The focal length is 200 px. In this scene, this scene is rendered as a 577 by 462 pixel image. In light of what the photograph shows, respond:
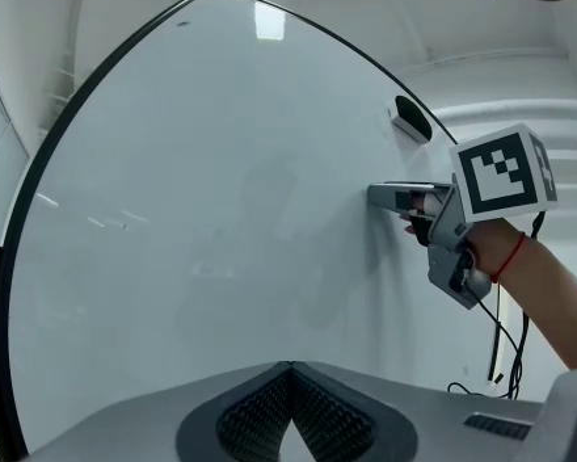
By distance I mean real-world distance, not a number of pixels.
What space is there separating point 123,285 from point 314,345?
7.38 inches

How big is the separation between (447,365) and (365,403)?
1.507 feet

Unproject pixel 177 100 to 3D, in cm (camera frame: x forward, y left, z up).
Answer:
(18.7, 11.9, 14.6)

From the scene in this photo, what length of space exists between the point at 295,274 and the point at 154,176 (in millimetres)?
164

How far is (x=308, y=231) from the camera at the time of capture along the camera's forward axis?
0.213 m

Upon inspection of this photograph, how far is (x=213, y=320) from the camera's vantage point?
6.02 inches

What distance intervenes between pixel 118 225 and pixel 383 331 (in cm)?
32.0

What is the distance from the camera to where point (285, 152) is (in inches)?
8.87

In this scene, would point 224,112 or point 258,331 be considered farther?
point 224,112

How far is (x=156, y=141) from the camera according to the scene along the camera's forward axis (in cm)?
17.0

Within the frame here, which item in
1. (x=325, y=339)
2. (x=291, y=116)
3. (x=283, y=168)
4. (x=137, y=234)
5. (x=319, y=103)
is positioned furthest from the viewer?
(x=319, y=103)

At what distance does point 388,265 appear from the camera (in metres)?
0.256

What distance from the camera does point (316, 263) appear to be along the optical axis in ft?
0.683

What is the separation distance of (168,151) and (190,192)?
49mm

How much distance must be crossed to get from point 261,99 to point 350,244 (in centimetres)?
21.3

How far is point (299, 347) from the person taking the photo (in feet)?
0.581

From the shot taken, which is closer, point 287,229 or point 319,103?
point 287,229

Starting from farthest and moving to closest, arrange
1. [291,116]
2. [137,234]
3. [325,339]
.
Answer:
[291,116], [325,339], [137,234]

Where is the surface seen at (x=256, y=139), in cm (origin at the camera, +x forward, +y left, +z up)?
(21.4, 3.5, 10.1)

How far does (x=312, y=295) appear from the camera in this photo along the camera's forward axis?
197mm

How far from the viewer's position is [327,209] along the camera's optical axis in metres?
0.231

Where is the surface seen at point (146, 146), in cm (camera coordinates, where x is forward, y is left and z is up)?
(16.4, 13.4, 8.5)

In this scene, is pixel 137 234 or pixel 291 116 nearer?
pixel 137 234
